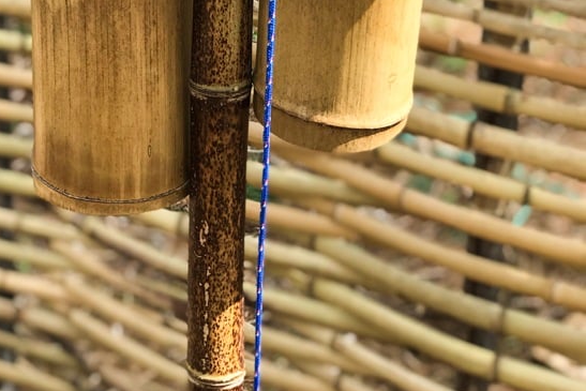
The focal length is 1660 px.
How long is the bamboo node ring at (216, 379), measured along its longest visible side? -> 37 mm.
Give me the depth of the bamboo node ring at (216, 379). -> 1101 mm.
